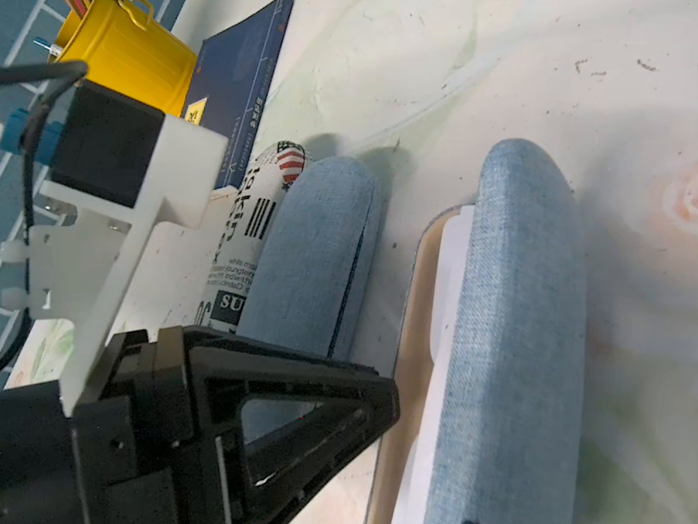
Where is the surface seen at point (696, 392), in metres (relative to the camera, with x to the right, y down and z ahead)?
(0.114, 0.040, 0.165)

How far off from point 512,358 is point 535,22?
8.19 inches

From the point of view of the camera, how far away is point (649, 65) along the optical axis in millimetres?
216

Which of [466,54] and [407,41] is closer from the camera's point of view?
[466,54]

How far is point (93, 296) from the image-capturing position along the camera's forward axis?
0.553ft

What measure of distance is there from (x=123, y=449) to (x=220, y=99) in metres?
0.39

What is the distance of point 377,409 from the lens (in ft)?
0.66

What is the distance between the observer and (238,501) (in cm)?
16.9

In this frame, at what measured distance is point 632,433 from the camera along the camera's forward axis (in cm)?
17.4

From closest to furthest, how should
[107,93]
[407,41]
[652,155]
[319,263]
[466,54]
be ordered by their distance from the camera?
[107,93]
[652,155]
[319,263]
[466,54]
[407,41]

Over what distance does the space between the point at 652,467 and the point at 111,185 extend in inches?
7.56

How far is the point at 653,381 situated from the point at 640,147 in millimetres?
89

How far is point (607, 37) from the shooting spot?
0.24m

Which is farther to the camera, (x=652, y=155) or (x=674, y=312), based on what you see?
(x=652, y=155)

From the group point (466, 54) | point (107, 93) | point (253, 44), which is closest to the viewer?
point (107, 93)

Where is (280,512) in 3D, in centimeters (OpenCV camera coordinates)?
(-2.2, 7.8, 17.7)

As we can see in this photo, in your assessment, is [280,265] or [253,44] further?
[253,44]

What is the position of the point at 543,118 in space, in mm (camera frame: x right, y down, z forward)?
(94, -64, 245)

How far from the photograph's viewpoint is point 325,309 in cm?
25.5

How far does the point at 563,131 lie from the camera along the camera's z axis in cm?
23.4

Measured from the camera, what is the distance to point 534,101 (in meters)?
0.25

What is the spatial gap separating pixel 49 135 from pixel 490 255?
0.446 feet

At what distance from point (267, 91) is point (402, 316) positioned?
274 millimetres
